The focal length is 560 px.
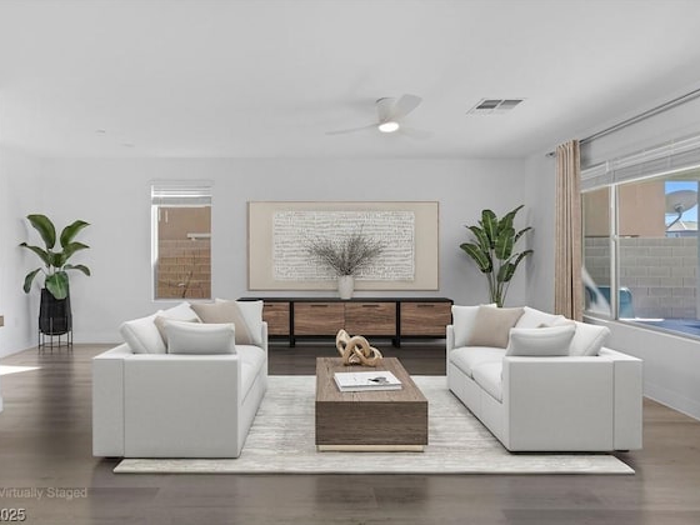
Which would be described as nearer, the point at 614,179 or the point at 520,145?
the point at 614,179

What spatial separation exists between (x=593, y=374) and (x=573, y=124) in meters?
3.28

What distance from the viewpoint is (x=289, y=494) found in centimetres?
281

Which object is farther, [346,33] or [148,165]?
[148,165]

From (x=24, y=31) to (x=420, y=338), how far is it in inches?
221

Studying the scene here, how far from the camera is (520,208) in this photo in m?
7.56

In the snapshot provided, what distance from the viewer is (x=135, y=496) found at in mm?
2785

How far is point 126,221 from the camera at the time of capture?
7.87 m

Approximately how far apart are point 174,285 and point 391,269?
3.13m

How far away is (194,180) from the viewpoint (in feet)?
25.9

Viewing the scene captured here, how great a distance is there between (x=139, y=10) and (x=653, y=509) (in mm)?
3662

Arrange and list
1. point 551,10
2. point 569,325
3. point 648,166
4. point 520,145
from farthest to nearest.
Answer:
point 520,145 > point 648,166 > point 569,325 > point 551,10

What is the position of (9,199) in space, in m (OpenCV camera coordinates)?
(-4.32, -0.80, 7.10)

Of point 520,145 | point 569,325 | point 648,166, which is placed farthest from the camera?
point 520,145

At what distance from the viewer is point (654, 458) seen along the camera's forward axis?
334 cm

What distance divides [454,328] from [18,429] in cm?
349

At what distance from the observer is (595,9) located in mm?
3022

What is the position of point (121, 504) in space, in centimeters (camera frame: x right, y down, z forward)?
(-110, 117, 270)

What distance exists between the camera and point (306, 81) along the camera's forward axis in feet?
14.0

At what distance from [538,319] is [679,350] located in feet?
3.93

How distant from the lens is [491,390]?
368 centimetres

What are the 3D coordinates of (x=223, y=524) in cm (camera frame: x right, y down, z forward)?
(-57, 117, 250)

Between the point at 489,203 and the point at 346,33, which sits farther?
the point at 489,203
